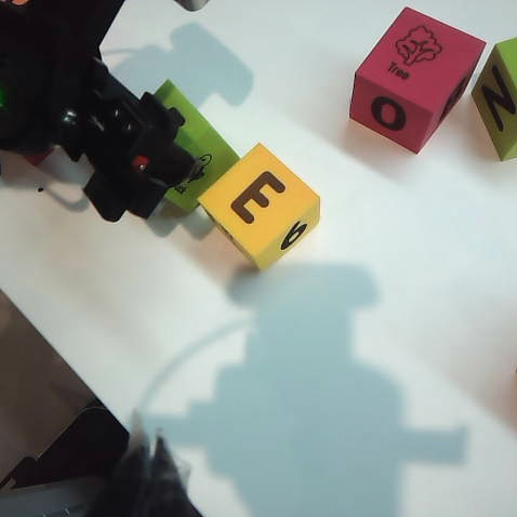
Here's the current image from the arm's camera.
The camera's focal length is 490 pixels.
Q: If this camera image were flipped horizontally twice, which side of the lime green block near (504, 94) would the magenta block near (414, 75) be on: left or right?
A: left
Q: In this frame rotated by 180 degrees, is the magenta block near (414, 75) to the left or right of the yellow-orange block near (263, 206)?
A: left
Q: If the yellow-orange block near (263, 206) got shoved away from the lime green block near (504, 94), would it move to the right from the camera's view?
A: no
